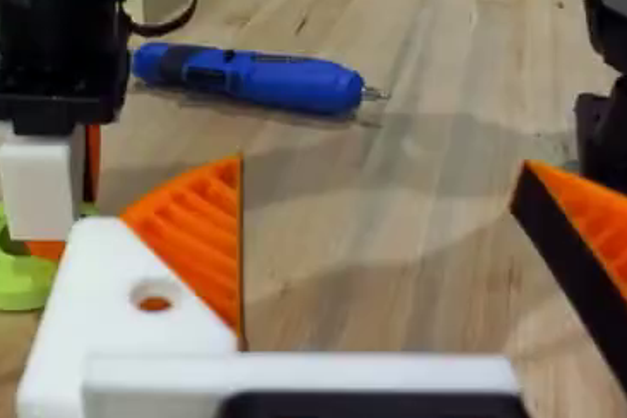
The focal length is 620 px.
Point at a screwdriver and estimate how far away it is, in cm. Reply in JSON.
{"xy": [280, 81], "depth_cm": 51.8}
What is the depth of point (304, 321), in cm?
35.2
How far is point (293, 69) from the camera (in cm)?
51.9
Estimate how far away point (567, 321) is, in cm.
35.5
